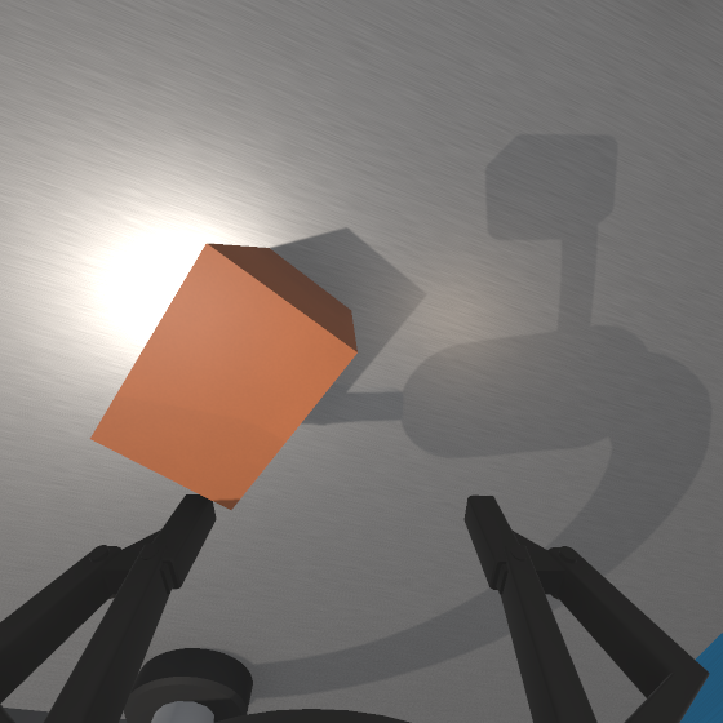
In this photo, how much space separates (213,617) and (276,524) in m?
0.101

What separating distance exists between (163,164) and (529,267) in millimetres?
178

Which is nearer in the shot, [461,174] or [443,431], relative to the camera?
[461,174]

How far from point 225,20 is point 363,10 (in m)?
0.054

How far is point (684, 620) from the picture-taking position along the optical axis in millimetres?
262

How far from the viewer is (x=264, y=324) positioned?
0.088 metres

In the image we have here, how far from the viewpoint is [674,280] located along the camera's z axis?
165mm

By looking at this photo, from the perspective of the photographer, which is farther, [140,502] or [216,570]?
[216,570]

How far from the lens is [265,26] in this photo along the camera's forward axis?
123mm

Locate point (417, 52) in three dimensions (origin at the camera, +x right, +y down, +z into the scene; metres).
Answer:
(0.023, -0.127, 0.128)

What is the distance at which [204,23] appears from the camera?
12.1 centimetres

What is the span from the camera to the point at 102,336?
158 millimetres

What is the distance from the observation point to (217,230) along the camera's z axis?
145 mm

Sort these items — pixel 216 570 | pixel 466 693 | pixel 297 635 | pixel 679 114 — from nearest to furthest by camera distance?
pixel 679 114 < pixel 216 570 < pixel 297 635 < pixel 466 693

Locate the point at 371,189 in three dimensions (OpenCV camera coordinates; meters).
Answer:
(0.004, -0.079, 0.143)

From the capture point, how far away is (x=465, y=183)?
0.145m
